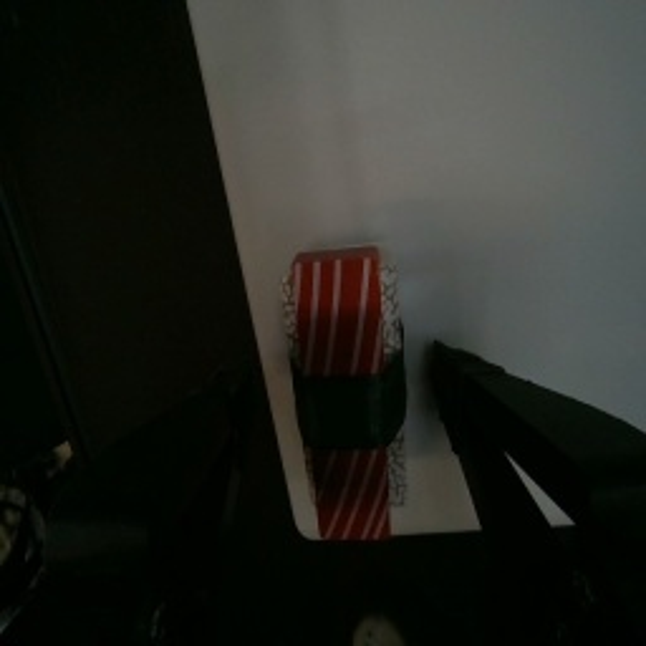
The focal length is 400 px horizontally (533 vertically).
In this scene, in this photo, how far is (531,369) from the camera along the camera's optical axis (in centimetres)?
15.0

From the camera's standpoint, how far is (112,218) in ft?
0.537

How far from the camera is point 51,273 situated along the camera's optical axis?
0.176m

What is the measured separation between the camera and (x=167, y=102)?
0.486 feet

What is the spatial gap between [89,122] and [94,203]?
2.4 cm

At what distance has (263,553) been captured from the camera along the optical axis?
0.630 ft

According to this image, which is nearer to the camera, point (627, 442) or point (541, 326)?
point (627, 442)

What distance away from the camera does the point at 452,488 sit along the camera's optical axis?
0.546ft

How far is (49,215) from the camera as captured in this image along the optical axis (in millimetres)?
169

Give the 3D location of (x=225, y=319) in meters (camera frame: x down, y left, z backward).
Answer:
(-0.001, 0.041, -0.165)

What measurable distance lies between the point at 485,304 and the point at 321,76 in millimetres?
85

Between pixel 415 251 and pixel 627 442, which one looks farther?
pixel 415 251

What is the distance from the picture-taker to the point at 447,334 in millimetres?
151

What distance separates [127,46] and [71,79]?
0.027 m

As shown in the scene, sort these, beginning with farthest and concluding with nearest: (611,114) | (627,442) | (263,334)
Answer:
(263,334) → (611,114) → (627,442)

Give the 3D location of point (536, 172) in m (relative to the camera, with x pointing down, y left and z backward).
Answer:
(-0.038, -0.071, -0.132)

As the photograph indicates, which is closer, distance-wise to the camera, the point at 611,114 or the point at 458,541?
the point at 611,114

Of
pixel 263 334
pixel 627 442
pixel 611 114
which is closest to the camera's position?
pixel 627 442

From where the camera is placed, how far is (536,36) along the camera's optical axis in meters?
0.123

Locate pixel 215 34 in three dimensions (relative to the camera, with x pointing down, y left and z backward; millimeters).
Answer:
(-76, 38, -138)

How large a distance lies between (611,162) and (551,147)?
1.9cm

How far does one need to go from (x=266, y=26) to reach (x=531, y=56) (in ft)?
0.286
